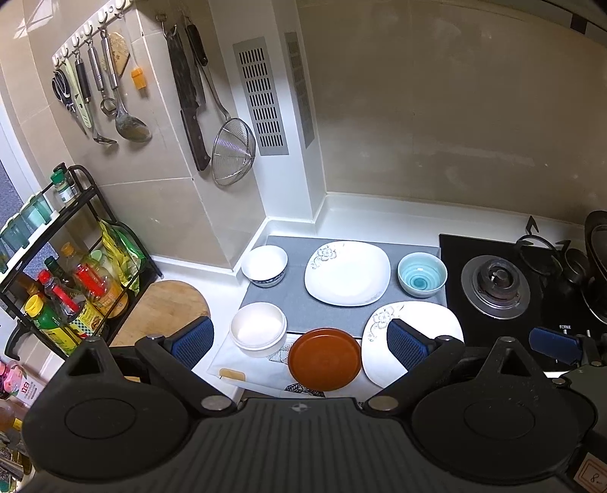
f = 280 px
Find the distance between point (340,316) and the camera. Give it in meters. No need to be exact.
around 0.65 m
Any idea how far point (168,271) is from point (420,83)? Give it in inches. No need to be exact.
around 36 in
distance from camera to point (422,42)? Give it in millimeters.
around 508 mm
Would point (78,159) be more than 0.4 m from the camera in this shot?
yes
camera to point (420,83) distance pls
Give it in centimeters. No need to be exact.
around 59 cm
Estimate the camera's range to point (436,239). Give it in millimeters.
around 778 mm
